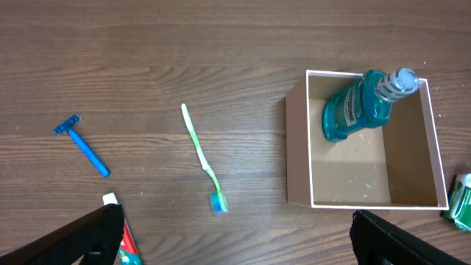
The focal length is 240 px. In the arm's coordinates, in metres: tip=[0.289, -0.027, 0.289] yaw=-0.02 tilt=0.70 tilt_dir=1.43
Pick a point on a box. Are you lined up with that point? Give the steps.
Box: pixel (372, 171)
Going straight down, the gripper lands at: (216, 198)
Error right in the picture ≈ 0.269 m
Error up in the picture ≈ 0.047 m
Picture right, in the arm's axes = (cos(yaw), sin(yaw)) = (cos(-0.02), sin(-0.02)) = (1.000, -0.020)
Picture up, in the arm's axes = (-sin(yaw), cos(yaw)) = (0.020, 1.000)
Move = error right * picture right + error up * picture up = 0.269 * (1.000, -0.020) + 0.047 * (0.020, 1.000) = (0.270, 0.042) m
Goal = tip + move = (0.289, -0.027) + (0.270, 0.042) = (0.559, 0.015) m
Length of the move = sqrt(0.270^2 + 0.042^2) = 0.273 m
Lined up (within 0.02 m)? 0.273 >= 0.02, so no
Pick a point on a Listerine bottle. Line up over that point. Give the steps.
Listerine bottle: pixel (357, 110)
Going straight down, the gripper lands at: (216, 198)
Error right in the picture ≈ 0.179 m
Error up in the picture ≈ 0.118 m
Picture right, in the arm's axes = (cos(yaw), sin(yaw)) = (cos(-0.02), sin(-0.02)) = (1.000, -0.020)
Picture up, in the arm's axes = (-sin(yaw), cos(yaw)) = (0.020, 1.000)
Move = error right * picture right + error up * picture up = 0.179 * (1.000, -0.020) + 0.118 * (0.020, 1.000) = (0.181, 0.114) m
Goal = tip + move = (0.289, -0.027) + (0.181, 0.114) = (0.470, 0.087) m
Length of the move = sqrt(0.181^2 + 0.114^2) = 0.214 m
Lined up to begin with (within 0.02 m)? 0.214 >= 0.02, so no
